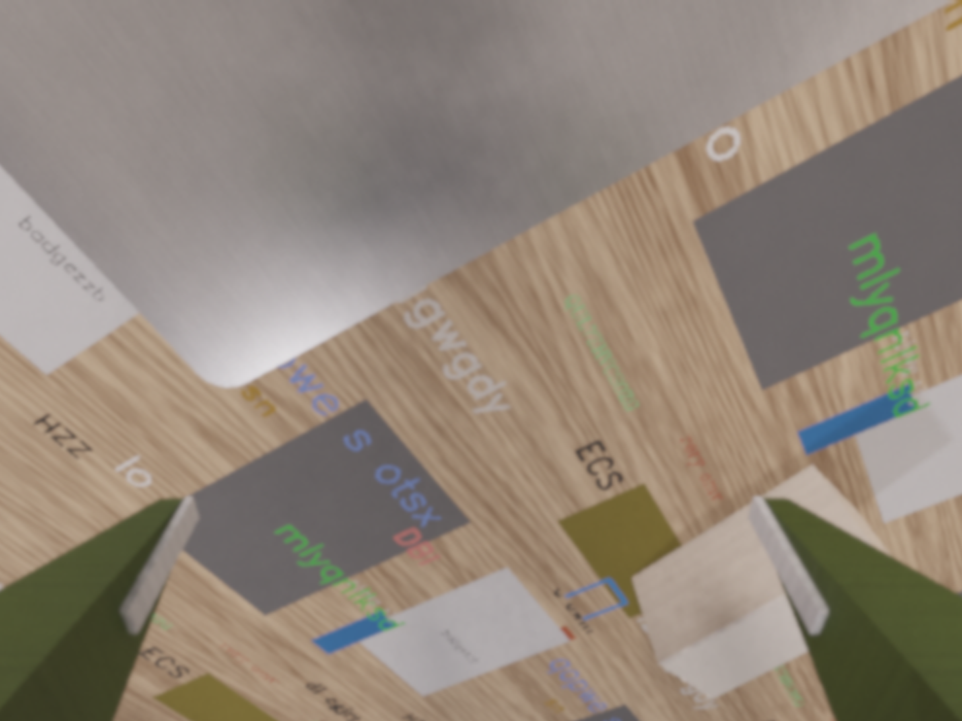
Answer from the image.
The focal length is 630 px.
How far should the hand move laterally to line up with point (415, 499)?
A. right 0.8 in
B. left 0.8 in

B

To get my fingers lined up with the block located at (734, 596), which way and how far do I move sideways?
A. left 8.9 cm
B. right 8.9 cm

B

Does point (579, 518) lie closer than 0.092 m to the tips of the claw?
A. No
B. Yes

A

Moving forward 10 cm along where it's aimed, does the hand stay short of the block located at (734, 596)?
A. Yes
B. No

B

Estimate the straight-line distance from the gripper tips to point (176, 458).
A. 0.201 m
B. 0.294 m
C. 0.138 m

C

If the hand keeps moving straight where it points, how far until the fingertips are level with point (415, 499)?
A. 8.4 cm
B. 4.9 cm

A

